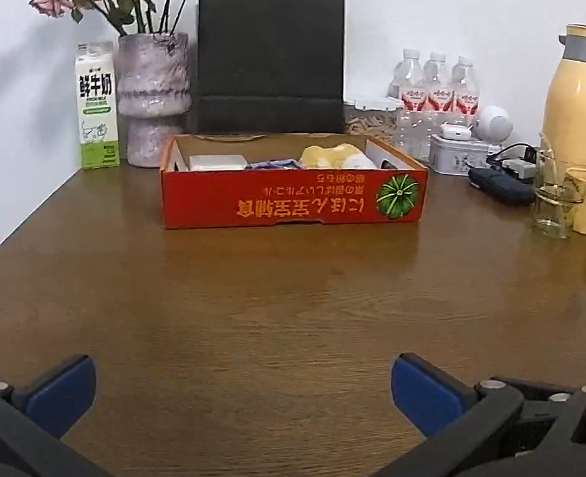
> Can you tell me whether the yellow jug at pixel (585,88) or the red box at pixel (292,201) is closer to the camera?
red box
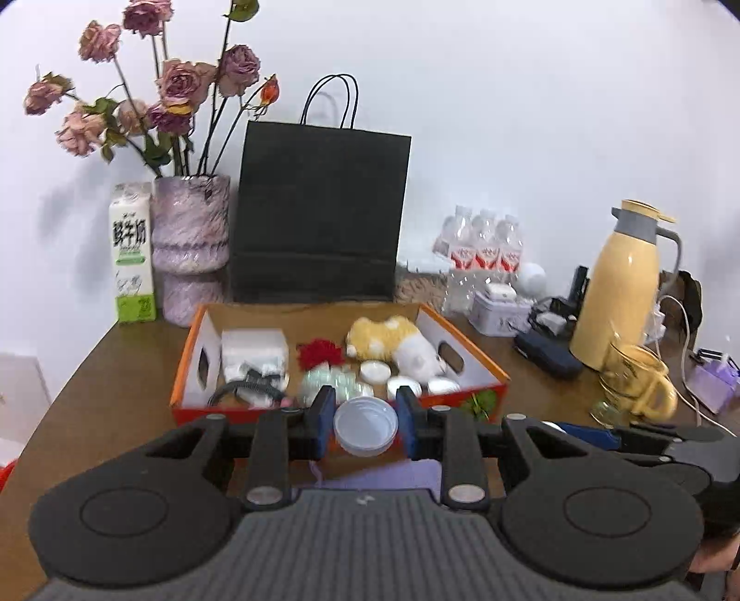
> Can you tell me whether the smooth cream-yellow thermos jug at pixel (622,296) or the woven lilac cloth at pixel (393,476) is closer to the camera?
woven lilac cloth
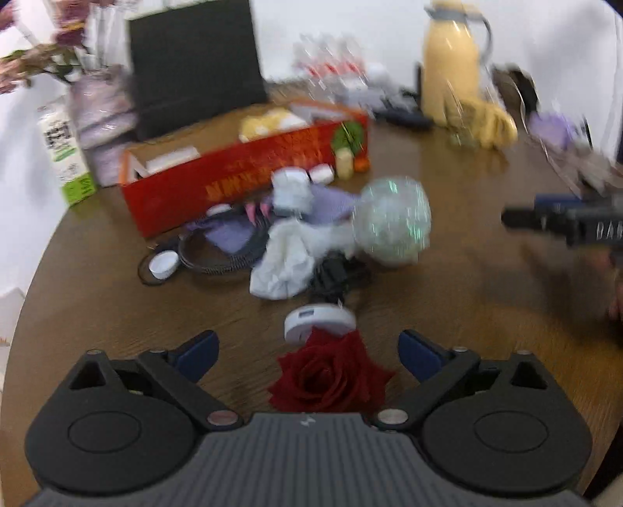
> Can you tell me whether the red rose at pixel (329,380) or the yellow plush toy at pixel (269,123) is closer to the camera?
red rose
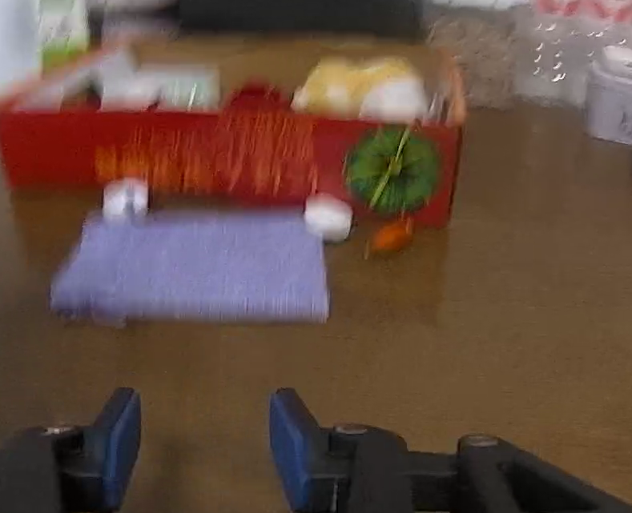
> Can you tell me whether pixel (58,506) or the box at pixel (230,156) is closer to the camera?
pixel (58,506)
